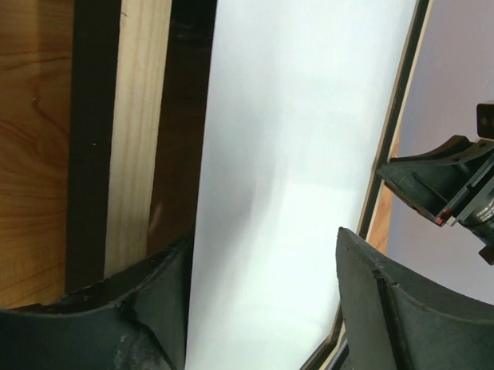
What about the white sheet @ [307, 52], within 200 mm of the jaw tips? Return a boolean. True
